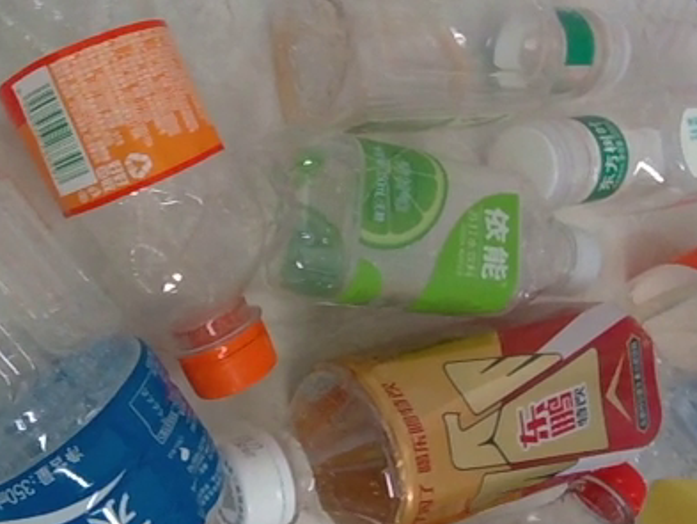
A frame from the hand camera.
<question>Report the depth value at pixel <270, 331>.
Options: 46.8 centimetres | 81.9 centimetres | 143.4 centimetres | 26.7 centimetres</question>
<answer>26.7 centimetres</answer>
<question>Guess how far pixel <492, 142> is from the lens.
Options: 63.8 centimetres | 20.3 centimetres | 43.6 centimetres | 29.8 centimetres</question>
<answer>29.8 centimetres</answer>
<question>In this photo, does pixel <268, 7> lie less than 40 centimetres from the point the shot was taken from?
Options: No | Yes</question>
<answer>Yes</answer>
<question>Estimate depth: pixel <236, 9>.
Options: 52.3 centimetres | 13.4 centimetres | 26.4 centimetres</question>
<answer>26.4 centimetres</answer>
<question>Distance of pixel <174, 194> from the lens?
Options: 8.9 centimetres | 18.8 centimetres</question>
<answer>18.8 centimetres</answer>
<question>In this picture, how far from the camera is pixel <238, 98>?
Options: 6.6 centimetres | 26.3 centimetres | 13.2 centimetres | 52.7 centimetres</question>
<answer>26.3 centimetres</answer>
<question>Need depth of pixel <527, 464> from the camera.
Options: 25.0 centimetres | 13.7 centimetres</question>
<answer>25.0 centimetres</answer>
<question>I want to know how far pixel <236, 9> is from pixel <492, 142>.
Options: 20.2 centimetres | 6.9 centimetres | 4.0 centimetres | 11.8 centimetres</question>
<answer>11.8 centimetres</answer>
